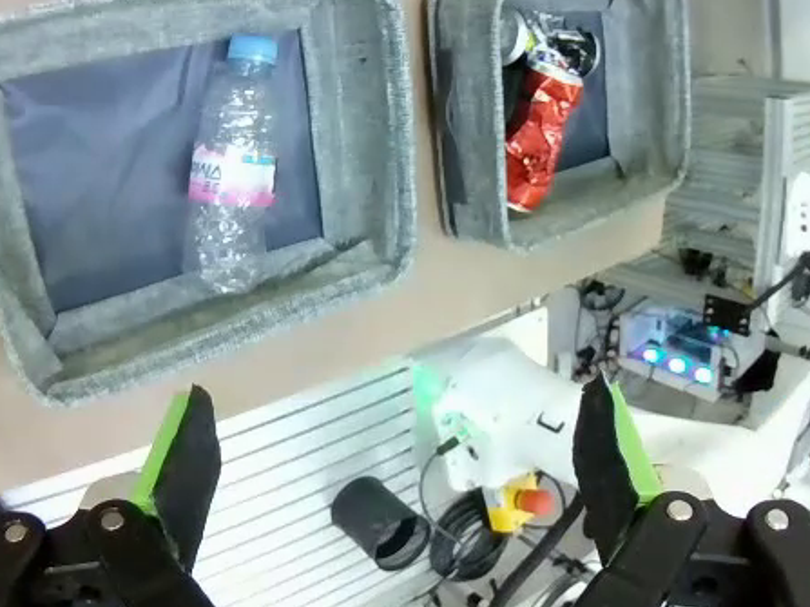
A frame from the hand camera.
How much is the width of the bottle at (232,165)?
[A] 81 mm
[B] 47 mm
B
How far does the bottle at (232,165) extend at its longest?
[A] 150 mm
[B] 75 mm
A
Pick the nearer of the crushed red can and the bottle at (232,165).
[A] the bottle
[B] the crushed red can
A
